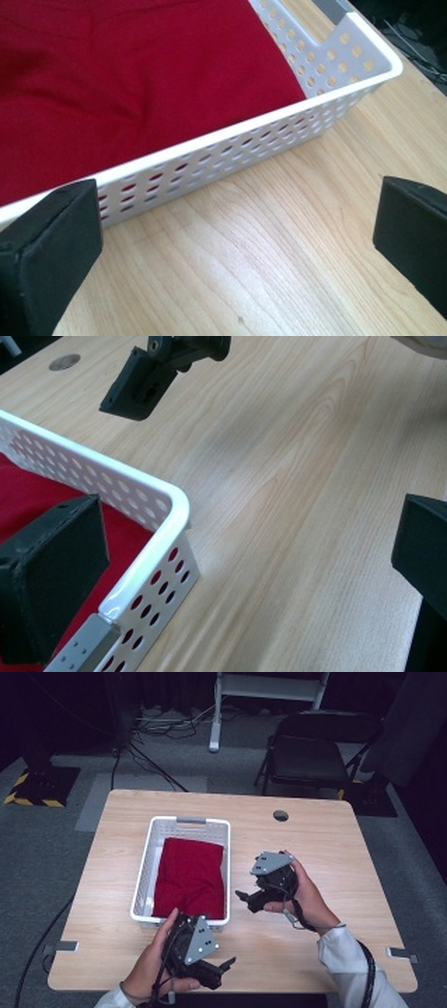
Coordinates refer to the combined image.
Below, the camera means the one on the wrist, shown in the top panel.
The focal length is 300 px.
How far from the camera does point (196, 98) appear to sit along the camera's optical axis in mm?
190

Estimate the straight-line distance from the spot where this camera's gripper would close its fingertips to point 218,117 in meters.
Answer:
0.084

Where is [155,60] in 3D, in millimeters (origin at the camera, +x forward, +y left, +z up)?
(202, 46, 72)

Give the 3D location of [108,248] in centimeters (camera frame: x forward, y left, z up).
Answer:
(18.1, 7.1, -4.9)

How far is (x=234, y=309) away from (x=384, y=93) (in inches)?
11.28

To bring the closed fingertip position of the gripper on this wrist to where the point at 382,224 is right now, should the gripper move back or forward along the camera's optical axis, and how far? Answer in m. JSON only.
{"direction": "back", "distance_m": 0.021}

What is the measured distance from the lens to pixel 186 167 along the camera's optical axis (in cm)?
16.2

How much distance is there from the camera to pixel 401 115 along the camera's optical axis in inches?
13.09

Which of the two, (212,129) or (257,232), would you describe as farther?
(257,232)

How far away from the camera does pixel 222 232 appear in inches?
8.21

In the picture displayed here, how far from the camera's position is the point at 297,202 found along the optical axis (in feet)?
0.786

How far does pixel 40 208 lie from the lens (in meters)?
0.068

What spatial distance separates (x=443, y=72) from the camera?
173.7cm

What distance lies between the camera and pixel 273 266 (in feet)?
0.684

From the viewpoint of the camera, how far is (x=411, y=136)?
1.052 feet

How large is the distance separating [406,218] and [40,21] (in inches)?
8.89

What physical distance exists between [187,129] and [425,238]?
130mm

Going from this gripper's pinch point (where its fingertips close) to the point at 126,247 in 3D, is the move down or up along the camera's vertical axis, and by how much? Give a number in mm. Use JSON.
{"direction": "down", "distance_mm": 40}

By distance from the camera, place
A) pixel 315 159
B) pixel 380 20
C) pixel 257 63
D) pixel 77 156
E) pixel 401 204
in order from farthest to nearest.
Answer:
pixel 380 20
pixel 315 159
pixel 257 63
pixel 77 156
pixel 401 204

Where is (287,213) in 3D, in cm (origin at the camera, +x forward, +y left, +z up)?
(23.2, -4.8, -3.4)

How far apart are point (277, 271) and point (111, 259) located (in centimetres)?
10.9

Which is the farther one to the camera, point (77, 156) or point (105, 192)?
point (77, 156)

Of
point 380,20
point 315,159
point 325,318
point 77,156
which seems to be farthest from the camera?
point 380,20

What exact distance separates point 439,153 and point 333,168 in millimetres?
138

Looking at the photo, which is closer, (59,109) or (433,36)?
(59,109)

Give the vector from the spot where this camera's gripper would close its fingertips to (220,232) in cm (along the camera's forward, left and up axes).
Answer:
(9.5, 0.6, -3.6)

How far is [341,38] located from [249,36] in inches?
2.90
